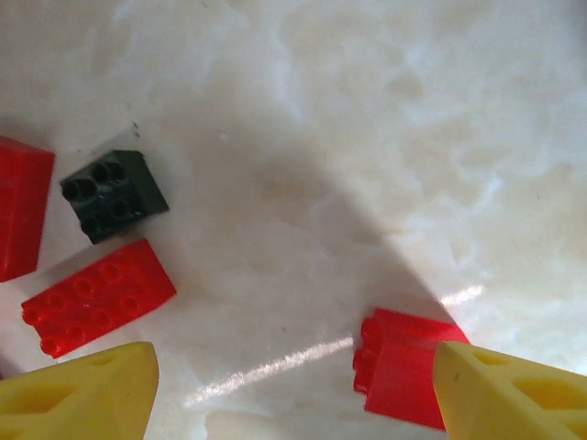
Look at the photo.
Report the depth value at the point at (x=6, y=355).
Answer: 19.7 centimetres
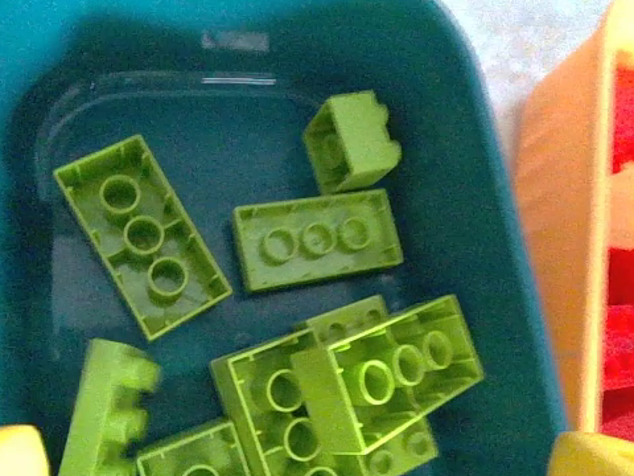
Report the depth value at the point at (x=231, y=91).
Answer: 21.6 centimetres
